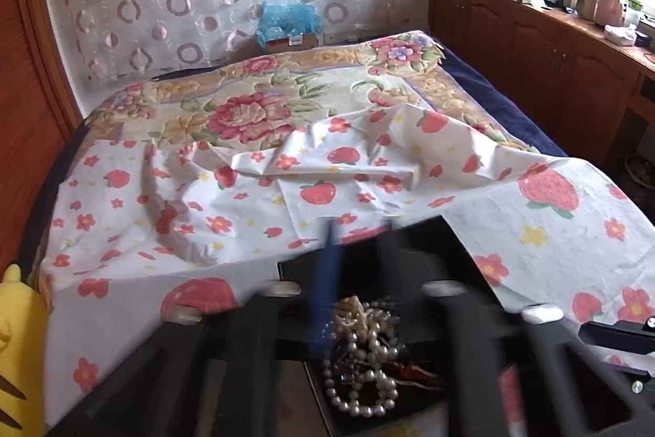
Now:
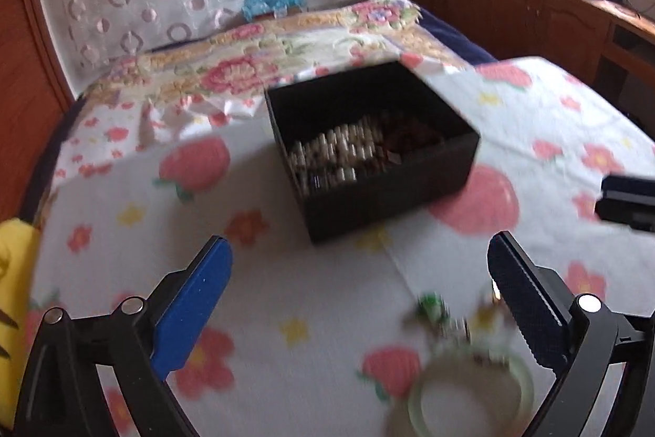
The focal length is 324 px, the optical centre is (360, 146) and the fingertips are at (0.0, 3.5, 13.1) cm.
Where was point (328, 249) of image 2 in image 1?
out of view
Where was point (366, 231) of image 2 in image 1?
[393, 427]
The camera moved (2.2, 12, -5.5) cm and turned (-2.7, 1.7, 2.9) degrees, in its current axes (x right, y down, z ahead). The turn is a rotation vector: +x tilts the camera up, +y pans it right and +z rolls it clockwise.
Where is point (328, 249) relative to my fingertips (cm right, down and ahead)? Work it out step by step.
Same point in image 1: out of view, so can't triangulate
Depth by eye: about 21.2 cm
Right of the camera: about -2.2 cm
Down from the camera: about 7.0 cm
Offset = (right, down, depth) - fingertips = (-2.2, 7.0, 21.2) - (0.0, 3.5, 13.1) = (-2.2, 3.5, 8.1) cm
Would closing now pinch that exact spot? no
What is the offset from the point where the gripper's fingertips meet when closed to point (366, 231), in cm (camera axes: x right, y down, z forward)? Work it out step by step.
Same point in image 1: (393, 427)
Lens distortion: too large to triangulate
Depth by eye: about 22.3 cm
Right of the camera: about 0.4 cm
Down from the camera: about 6.0 cm
Offset = (right, down, depth) - fingertips = (0.4, 6.0, 22.3) - (0.0, 3.5, 13.1) = (0.4, 2.5, 9.2) cm
Would closing now pinch that exact spot? no
